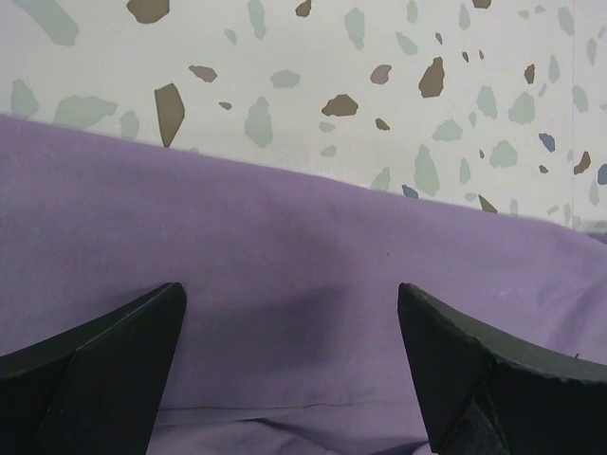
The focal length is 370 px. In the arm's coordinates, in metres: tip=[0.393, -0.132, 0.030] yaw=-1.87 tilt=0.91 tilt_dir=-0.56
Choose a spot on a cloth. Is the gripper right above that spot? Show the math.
Cloth: pixel (289, 261)
Where the gripper would land: (277, 286)
Gap right in the image: about 0.005 m
Gap up in the image: about 0.011 m
Image right, in the arm's axes = (cos(yaw), sin(yaw)) = (cos(-1.87), sin(-1.87)) = (-0.295, -0.956)
Image up, in the arm's axes = (-sin(yaw), cos(yaw)) = (0.956, -0.295)
Move = gap right * image right + gap up * image up = 0.005 * (-0.295, -0.956) + 0.011 * (0.956, -0.295) = (0.009, -0.008) m
Goal = tip + move = (0.393, -0.132) + (0.009, -0.008) = (0.402, -0.140) m
Length of the move = sqrt(0.009^2 + (-0.008)^2) = 0.012 m
Lined up (within 0.02 m)? 0.012 < 0.02, so yes
